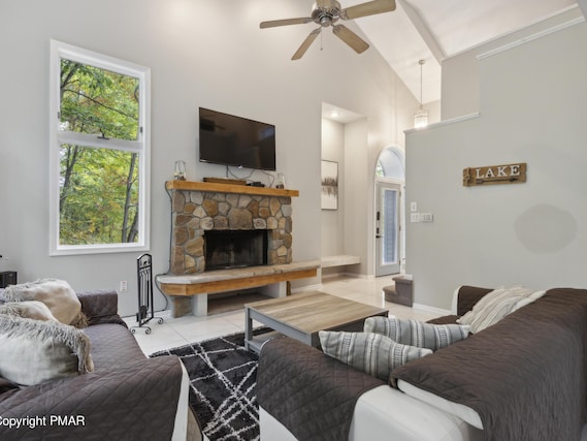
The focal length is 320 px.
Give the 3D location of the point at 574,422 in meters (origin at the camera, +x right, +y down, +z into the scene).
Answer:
(1.24, 0.90, 1.44)

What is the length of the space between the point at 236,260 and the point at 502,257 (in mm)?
3337

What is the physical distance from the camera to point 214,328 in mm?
3376

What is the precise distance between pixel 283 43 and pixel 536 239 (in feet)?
14.2

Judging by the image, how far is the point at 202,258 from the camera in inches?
156

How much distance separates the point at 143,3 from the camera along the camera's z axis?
3671mm

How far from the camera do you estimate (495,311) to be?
1.82 meters

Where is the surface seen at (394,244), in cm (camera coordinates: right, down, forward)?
(219, 51, 694)

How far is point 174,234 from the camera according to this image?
12.4 ft

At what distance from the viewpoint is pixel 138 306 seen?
3366 millimetres

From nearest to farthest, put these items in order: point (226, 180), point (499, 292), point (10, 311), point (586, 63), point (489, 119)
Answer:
1. point (10, 311)
2. point (499, 292)
3. point (586, 63)
4. point (489, 119)
5. point (226, 180)

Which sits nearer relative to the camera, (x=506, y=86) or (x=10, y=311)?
(x=10, y=311)

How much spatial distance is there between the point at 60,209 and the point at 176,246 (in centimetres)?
125

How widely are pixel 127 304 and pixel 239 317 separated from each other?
1.32 meters

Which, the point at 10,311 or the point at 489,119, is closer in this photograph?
the point at 10,311

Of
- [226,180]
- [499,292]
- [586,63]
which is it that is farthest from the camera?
[226,180]

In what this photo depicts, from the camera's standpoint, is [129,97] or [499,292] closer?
[499,292]

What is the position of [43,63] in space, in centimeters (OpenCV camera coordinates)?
(-252, -158, 309)

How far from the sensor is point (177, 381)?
113cm

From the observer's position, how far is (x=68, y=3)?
10.6ft

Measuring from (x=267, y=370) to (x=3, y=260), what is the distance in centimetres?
310

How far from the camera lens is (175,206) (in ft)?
12.4

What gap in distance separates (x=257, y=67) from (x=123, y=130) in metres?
2.18
